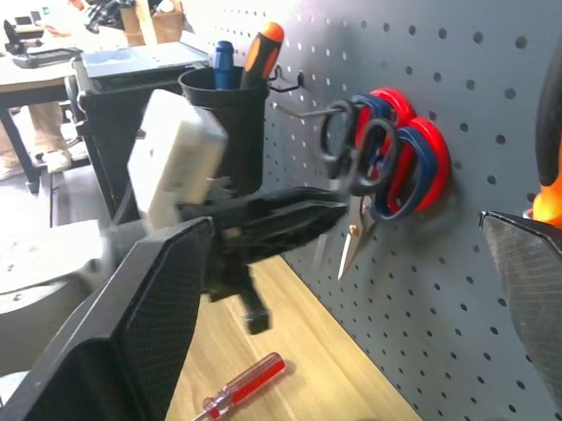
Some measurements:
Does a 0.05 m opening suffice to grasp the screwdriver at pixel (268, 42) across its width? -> Yes
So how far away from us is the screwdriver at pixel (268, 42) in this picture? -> 0.35 m
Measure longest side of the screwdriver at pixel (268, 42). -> 0.06 m
